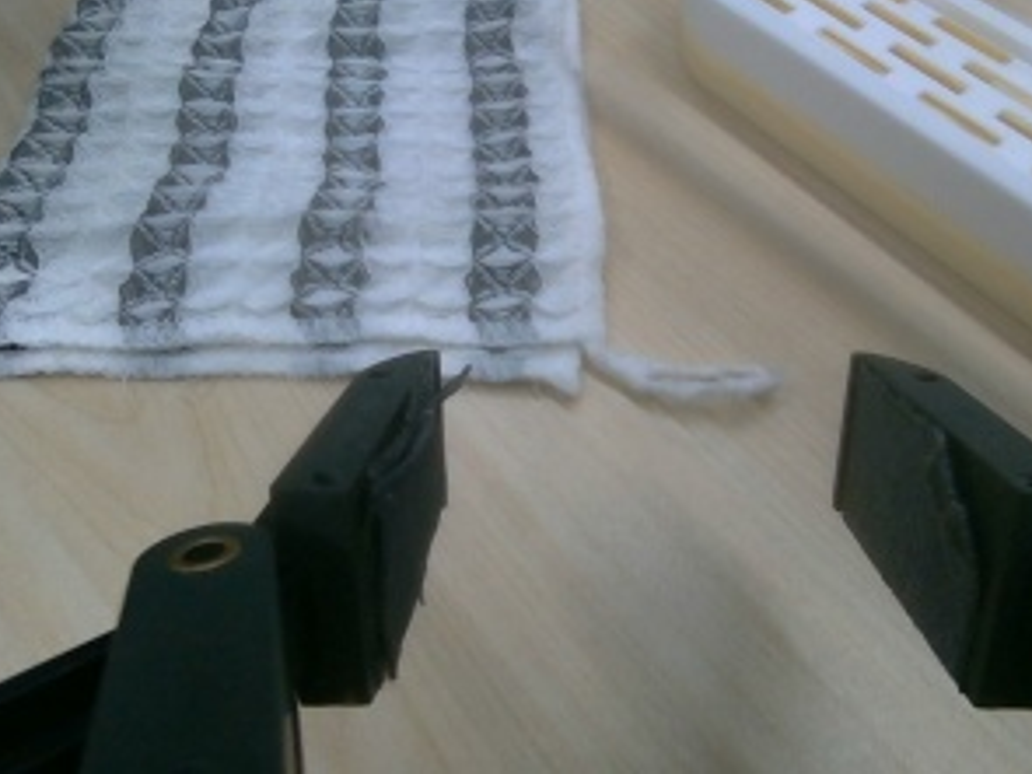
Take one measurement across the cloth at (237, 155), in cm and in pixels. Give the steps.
Real span ≈ 13.5 cm
Edges: (16, 150), (590, 163)
Span in the image = sqrt((590 - 16)^2 + (163 - 150)^2) = 574 px
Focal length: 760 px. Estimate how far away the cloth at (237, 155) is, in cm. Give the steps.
Depth = focal length * real span / span in the image = 760 * 13.5 / 574 = 17.9 cm
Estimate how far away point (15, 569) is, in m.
0.132
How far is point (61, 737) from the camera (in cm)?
6.1
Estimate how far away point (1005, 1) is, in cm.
21.8
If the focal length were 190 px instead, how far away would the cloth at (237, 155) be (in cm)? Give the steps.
Depth = focal length * real span / span in the image = 190 * 13.5 / 574 = 4.5 cm
